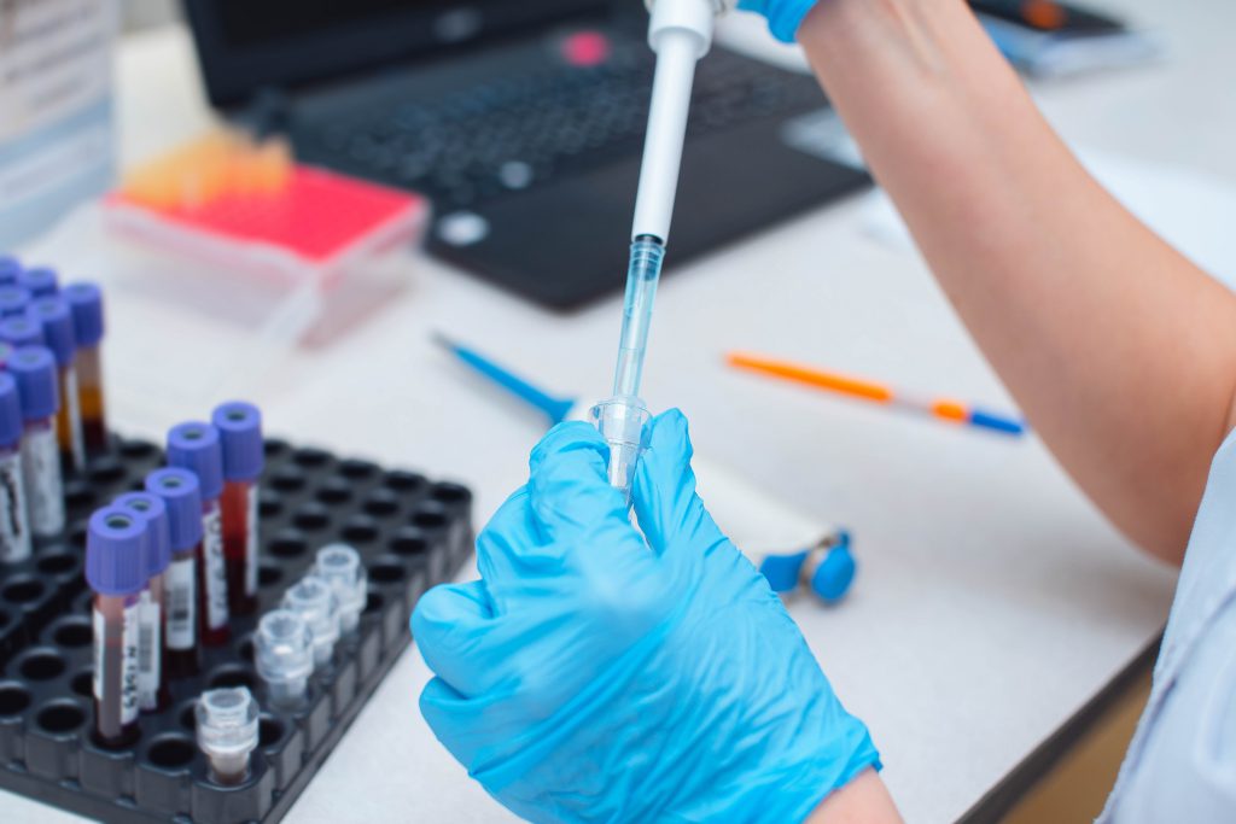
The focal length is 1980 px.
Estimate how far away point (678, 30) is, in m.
0.605
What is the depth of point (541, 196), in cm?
89.5
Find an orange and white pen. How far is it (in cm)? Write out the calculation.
Pixel: (878, 395)
Endpoints: (727, 357), (1024, 428)
Span in the image = √((1024 - 727)² + (428 - 357)²) = 305 px
Physical span ≈ 12.1 cm
Distance = focal length × physical span / span in the image = 1980 × 12.1 / 305 = 78.6 cm
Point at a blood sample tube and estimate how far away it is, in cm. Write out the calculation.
Pixel: (115, 620)
Endpoints: (115, 507), (115, 747)
Span in the image = 747 - 507 = 240 px
Physical span ≈ 6.8 cm
Distance = focal length × physical span / span in the image = 1980 × 6.8 / 240 = 56.1 cm
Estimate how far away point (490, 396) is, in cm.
76.7
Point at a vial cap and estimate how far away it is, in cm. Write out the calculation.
Pixel: (115, 553)
Endpoints: (114, 507), (115, 595)
Span in the image = √((115 - 114)² + (595 - 507)²) = 88 px
Physical span ≈ 2.5 cm
Distance = focal length × physical span / span in the image = 1980 × 2.5 / 88 = 56.2 cm
